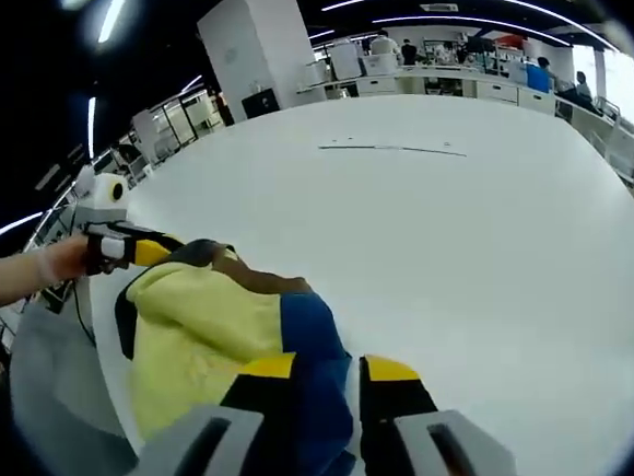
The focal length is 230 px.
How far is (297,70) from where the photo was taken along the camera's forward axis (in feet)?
7.795

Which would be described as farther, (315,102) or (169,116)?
(169,116)

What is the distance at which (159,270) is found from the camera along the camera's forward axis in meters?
0.156

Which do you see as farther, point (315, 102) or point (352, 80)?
point (315, 102)

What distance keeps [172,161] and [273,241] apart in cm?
131.2

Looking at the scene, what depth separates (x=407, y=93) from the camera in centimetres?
200.7

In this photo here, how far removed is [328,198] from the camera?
0.298 m

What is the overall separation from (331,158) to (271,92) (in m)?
2.449

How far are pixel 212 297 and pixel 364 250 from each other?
5.54 inches

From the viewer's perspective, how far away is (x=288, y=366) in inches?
3.53

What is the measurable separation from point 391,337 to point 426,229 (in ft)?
0.383

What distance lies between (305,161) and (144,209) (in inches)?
23.61

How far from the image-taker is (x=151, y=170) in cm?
120.5

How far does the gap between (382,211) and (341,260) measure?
7.9 centimetres

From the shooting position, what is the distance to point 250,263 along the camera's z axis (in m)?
0.250

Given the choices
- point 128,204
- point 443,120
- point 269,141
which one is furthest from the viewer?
point 128,204

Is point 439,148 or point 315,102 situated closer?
point 439,148

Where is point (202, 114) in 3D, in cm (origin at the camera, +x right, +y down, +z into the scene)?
(-293.6, -318.7, 475.8)

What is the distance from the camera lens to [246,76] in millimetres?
2256

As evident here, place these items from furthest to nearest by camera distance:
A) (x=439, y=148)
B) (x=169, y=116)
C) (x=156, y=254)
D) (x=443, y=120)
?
(x=169, y=116) → (x=443, y=120) → (x=439, y=148) → (x=156, y=254)

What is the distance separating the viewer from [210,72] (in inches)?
95.73

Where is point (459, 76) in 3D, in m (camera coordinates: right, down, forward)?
(1.297, -1.532, 1.432)

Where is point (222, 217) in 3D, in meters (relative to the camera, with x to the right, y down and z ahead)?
(-0.154, -0.035, 0.353)
